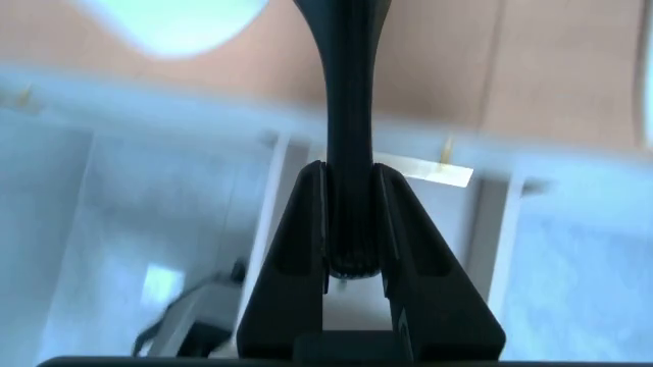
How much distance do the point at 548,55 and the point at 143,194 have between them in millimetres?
1245

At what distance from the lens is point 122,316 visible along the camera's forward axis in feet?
3.78

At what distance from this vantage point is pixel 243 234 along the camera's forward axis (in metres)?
1.09

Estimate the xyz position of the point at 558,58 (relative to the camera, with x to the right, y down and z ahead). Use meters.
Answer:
(0.163, -0.087, 0.228)

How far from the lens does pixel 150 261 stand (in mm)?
1147

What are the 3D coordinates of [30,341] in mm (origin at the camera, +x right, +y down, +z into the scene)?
(-983, 526, 1101)

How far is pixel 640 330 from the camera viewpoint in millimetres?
853

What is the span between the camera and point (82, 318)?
117.6cm

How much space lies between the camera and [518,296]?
2.992 ft

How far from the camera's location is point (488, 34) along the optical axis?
9.39 inches

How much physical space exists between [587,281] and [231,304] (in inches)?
36.68

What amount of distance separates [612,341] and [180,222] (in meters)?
1.31

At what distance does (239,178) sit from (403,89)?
0.94 metres

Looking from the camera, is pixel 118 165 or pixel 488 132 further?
pixel 118 165

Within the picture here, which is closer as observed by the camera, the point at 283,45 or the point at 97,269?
the point at 283,45

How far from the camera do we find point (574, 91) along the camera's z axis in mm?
223
